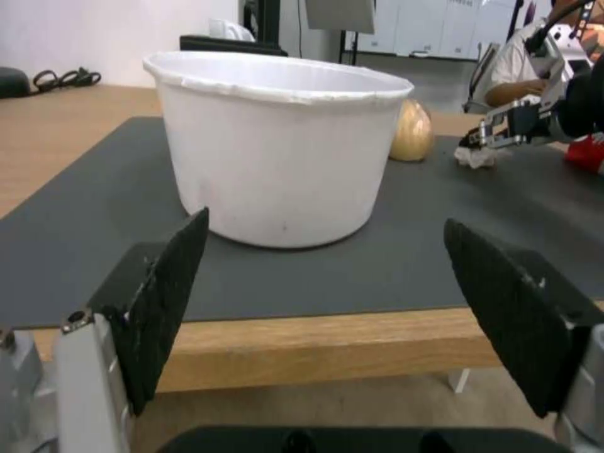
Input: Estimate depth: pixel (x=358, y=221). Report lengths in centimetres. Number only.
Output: 26.7
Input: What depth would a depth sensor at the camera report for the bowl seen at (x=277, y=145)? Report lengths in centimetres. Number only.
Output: 20.3
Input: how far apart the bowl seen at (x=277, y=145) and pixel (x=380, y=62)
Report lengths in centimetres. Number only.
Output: 301.5
